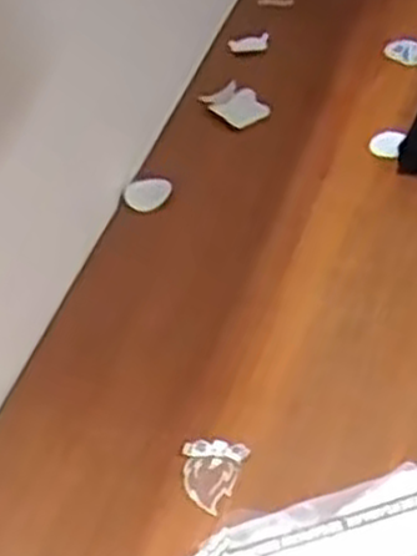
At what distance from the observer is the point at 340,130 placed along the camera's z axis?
127.7 centimetres

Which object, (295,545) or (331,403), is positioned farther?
(331,403)

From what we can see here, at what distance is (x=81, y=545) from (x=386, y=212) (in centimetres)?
54.5

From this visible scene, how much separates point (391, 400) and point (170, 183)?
1.537ft

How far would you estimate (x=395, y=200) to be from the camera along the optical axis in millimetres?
1167

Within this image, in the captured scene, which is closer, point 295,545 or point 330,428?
point 295,545

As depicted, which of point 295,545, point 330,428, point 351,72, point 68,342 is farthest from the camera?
point 351,72

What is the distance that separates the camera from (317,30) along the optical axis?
1.456 metres

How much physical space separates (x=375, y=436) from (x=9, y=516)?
36.5 centimetres

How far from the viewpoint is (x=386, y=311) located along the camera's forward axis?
3.357 feet

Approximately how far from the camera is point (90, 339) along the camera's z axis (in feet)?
3.559

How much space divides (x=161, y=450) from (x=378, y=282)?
322mm

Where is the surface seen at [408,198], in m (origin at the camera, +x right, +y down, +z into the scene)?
(0.246, -0.097, 1.163)

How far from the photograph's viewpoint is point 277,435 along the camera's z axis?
0.932 m

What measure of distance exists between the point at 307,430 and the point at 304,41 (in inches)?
28.16

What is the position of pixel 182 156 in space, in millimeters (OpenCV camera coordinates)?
(-32, -159, 1284)

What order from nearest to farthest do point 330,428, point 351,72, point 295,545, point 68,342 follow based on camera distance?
1. point 295,545
2. point 330,428
3. point 68,342
4. point 351,72

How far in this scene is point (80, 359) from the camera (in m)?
1.058

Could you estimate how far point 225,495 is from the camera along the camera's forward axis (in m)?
0.882

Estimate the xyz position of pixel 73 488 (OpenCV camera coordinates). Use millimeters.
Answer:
(-132, 206, 927)

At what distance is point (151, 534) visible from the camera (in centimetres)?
87.0

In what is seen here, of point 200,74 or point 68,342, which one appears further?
point 200,74

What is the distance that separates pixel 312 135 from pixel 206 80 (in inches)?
7.50
